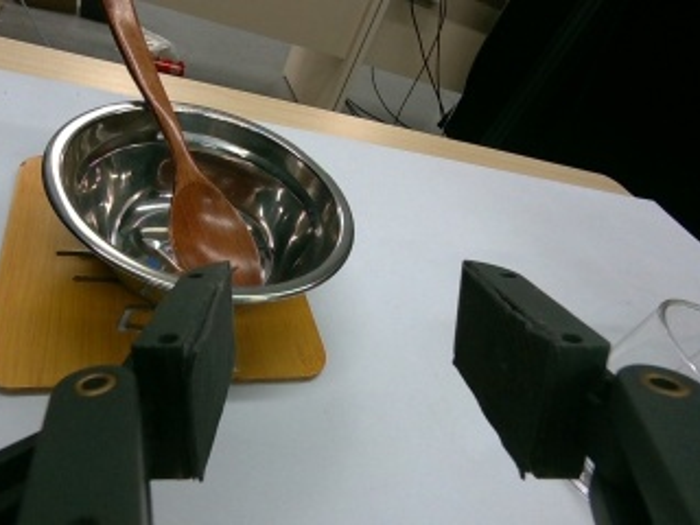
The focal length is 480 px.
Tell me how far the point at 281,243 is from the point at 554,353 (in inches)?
7.49

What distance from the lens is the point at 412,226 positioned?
355mm

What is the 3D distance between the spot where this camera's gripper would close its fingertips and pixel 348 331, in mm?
139

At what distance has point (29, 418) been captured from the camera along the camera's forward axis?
0.154 metres

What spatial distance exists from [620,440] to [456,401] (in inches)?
7.45

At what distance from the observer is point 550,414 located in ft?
0.249

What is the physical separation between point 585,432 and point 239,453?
13.8cm

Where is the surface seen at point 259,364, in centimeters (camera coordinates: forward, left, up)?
(20.8, 4.1, -4.5)

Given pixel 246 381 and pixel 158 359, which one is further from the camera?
pixel 246 381

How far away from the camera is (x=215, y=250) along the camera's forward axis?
0.218 m

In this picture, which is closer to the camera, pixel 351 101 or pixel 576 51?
pixel 576 51

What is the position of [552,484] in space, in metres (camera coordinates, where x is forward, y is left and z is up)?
(0.235, -0.096, -0.107)

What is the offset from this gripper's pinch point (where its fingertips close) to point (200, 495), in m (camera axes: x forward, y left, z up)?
(0.048, 0.052, -0.075)

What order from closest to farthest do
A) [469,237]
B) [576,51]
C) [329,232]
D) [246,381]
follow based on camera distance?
[246,381] < [329,232] < [469,237] < [576,51]

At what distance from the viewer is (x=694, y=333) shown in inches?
9.77

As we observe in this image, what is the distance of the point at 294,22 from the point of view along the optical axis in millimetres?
1578

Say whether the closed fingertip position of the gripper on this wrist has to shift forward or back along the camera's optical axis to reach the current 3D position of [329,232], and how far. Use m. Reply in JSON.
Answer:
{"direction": "forward", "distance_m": 0.115}

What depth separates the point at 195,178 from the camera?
0.227 m

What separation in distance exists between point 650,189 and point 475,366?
1.492 m

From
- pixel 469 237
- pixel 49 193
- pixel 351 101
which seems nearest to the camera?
pixel 49 193

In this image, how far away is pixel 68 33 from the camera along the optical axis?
1727 mm

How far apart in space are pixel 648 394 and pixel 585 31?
161.4 cm

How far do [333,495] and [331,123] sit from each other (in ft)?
1.226

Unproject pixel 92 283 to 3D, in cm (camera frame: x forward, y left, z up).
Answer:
(19.9, 11.4, -0.9)

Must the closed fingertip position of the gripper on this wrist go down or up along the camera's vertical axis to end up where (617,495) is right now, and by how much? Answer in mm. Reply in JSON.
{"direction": "down", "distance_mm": 23}

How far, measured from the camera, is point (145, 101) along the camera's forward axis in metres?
0.230

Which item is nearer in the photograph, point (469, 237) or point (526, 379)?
point (526, 379)
